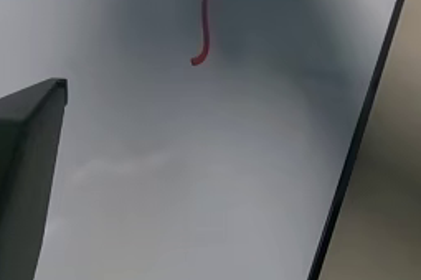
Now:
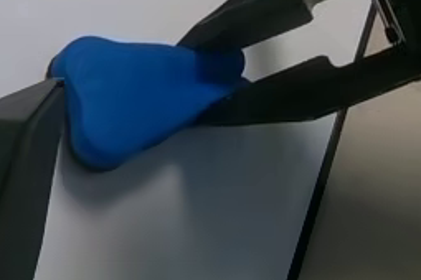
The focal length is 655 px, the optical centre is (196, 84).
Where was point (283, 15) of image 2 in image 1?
moved
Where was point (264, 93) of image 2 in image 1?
moved
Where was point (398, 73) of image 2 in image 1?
moved
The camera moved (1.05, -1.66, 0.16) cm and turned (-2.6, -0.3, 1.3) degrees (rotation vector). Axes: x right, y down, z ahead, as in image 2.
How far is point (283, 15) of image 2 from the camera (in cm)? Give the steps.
Match in image 1: it moved, so can't triangulate
Estimated depth: about 23.0 cm
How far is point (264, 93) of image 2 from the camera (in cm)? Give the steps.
Match in image 1: it moved, so can't triangulate
Estimated depth: about 23.4 cm
